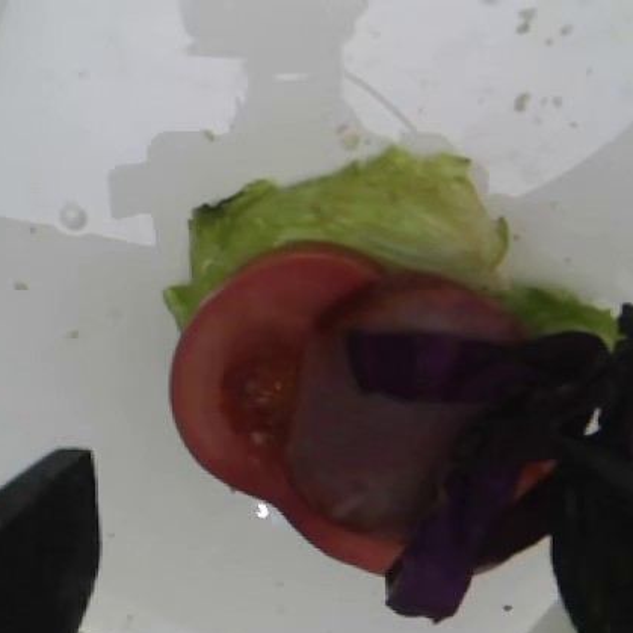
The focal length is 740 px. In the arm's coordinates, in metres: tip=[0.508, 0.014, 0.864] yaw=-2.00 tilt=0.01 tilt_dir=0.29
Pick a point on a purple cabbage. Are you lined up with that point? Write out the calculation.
Purple cabbage: pixel (540, 389)
Where the gripper would land: (325, 410)
Error right in the image ≈ 0.041 m
Error up in the image ≈ 0.008 m
Image right, in the arm's axes = (cos(yaw), sin(yaw)) = (cos(-2.00), sin(-2.00)) = (-0.416, -0.909)
Image up, in the arm's axes = (-sin(yaw), cos(yaw)) = (0.909, -0.416)
Move = error right * image right + error up * image up = 0.041 * (-0.416, -0.909) + 0.008 * (0.909, -0.416) = (-0.010, -0.041) m
Goal = tip + move = (0.508, 0.014) + (-0.010, -0.041) = (0.498, -0.027) m
Distance to move = sqrt((-0.010)^2 + (-0.041)^2) = 0.042 m
Lined up (within 0.02 m)? 0.042 >= 0.02, so no
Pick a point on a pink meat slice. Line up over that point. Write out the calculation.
Pink meat slice: pixel (366, 453)
Where the gripper would land: (325, 410)
Error right in the image ≈ 0.009 m
Error up in the image ≈ -0.011 m
Image right, in the arm's axes = (cos(yaw), sin(yaw)) = (cos(-2.00), sin(-2.00)) = (-0.416, -0.909)
Image up, in the arm's axes = (-sin(yaw), cos(yaw)) = (0.909, -0.416)
Move = error right * image right + error up * image up = 0.009 * (-0.416, -0.909) + (-0.011) * (0.909, -0.416) = (-0.014, -0.004) m
Goal = tip + move = (0.508, 0.014) + (-0.014, -0.004) = (0.494, 0.010) m
Distance to move = sqrt((-0.014)^2 + (-0.004)^2) = 0.015 m
Lined up to begin with (within 0.02 m)? 0.015 < 0.02, so yes
